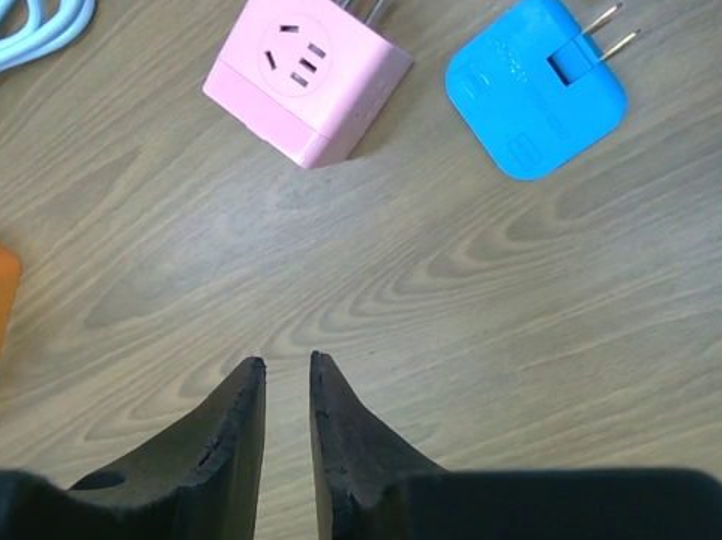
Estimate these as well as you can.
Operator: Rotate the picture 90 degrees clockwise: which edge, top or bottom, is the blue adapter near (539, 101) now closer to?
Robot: bottom
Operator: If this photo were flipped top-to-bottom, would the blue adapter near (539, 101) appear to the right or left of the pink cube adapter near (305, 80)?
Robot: right
